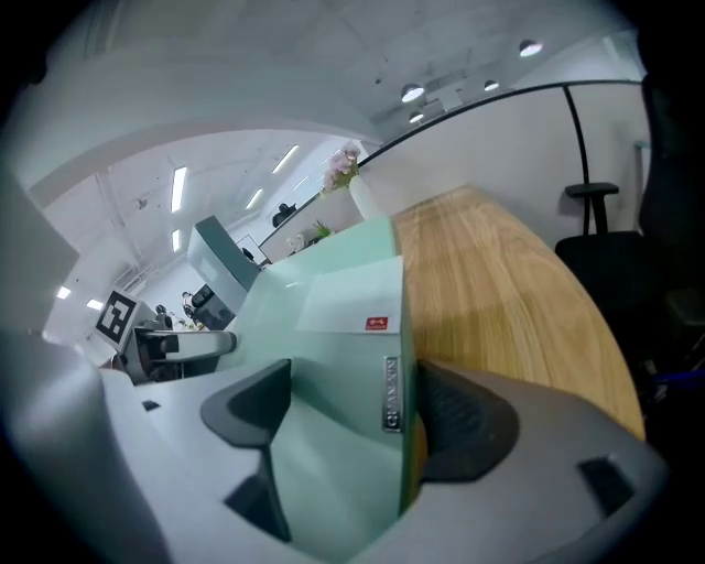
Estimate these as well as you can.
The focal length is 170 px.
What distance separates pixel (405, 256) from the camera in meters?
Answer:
0.322 metres
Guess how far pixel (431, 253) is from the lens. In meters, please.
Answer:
0.278 metres
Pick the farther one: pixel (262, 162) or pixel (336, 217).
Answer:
pixel (262, 162)
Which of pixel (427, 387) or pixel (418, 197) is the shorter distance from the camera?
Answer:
pixel (427, 387)
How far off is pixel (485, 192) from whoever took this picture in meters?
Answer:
0.463 metres
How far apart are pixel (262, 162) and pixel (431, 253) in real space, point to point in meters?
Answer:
5.509 metres
